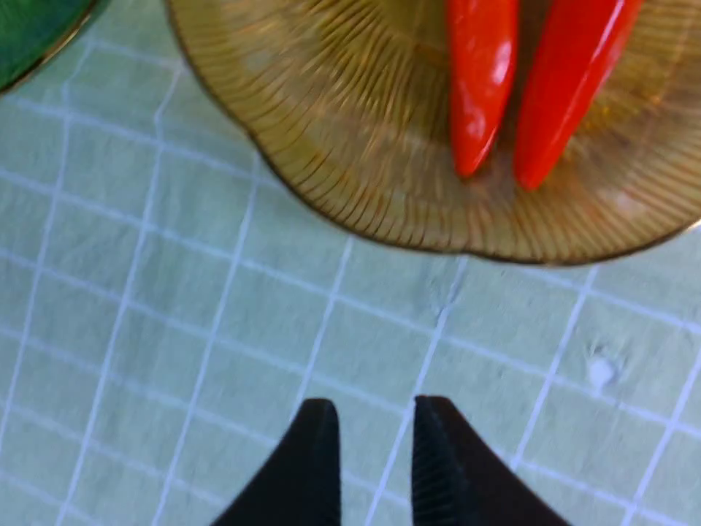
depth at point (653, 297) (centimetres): 25.9
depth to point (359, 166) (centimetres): 26.7
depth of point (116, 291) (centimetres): 31.9
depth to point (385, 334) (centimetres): 28.9
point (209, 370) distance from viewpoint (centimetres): 31.1
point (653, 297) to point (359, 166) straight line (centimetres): 12.6
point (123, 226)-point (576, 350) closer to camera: point (576, 350)
